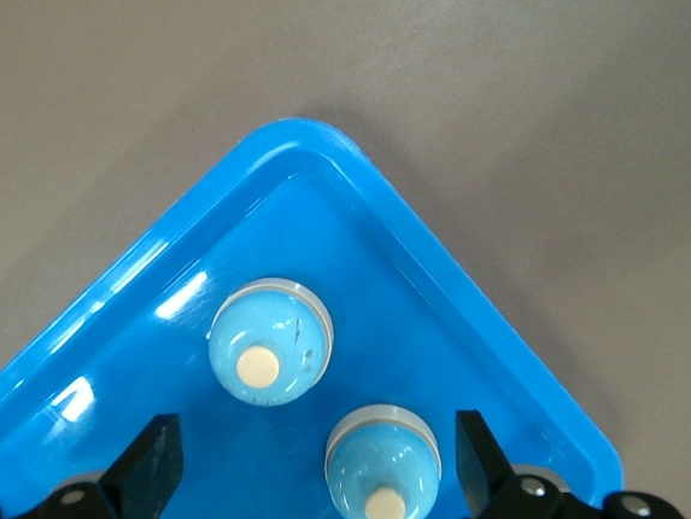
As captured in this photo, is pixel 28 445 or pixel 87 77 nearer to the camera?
pixel 87 77

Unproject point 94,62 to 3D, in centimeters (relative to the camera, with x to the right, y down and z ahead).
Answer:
(-13.0, -10.2, 23.8)

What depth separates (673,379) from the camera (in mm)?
257

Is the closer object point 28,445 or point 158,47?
point 158,47

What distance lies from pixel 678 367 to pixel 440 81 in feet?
0.667

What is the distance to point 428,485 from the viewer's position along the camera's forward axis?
24.0cm

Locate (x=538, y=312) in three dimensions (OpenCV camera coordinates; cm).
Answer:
(10.5, 2.8, 25.3)

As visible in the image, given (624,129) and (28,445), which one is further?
(28,445)

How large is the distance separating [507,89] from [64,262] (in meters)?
0.255

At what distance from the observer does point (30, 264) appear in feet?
0.852

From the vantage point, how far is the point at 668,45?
0.225 metres

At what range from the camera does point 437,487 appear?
247 millimetres

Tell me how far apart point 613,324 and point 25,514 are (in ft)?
0.865

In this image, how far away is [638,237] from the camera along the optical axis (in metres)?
0.243

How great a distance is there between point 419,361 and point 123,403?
0.555 feet

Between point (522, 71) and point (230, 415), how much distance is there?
0.242 m

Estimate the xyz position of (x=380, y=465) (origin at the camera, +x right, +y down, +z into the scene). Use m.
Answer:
(0.018, 0.103, 0.235)

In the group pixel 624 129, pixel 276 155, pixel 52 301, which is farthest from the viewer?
pixel 52 301

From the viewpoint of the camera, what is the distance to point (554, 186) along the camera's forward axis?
24.0 centimetres

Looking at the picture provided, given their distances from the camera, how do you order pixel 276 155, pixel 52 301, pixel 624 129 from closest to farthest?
1. pixel 276 155
2. pixel 624 129
3. pixel 52 301

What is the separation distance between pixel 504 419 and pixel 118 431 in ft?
0.722

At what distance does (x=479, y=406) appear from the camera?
261 millimetres

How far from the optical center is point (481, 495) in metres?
0.119
